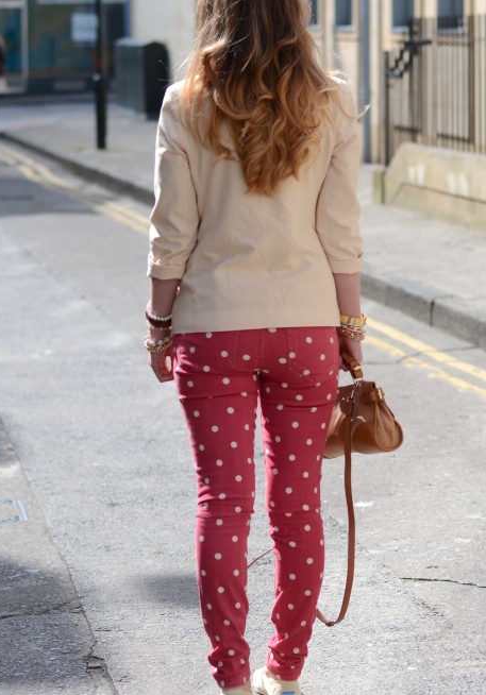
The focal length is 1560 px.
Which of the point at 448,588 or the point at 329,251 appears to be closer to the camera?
the point at 329,251

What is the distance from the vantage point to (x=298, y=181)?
3.55 m

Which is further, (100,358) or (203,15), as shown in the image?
(100,358)

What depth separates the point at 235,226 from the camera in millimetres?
3556

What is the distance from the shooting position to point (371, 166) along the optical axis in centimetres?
1892

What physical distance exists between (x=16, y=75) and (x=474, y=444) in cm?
4141

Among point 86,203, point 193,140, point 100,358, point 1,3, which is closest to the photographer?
point 193,140

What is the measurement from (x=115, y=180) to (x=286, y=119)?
14.6 m

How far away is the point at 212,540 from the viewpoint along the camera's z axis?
11.9 feet

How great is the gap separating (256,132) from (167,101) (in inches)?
9.0

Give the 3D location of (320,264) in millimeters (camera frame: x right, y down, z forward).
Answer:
(181, -194, 3623)

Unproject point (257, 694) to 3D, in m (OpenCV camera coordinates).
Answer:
(0.04, 0.86, 3.90)

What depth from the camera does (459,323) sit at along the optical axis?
353 inches

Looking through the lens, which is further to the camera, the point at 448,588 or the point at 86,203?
the point at 86,203

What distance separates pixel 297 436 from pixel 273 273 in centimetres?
39

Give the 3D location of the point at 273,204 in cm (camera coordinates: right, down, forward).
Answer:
(7, -33, 356)

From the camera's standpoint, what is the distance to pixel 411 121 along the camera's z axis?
14.7 meters

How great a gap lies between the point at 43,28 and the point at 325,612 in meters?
43.3

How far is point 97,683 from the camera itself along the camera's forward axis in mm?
3990

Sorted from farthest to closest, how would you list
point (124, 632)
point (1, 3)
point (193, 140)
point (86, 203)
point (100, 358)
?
point (1, 3)
point (86, 203)
point (100, 358)
point (124, 632)
point (193, 140)

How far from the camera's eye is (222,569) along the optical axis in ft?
12.0

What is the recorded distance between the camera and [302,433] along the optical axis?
3.65 metres

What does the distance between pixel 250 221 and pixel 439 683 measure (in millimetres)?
1298
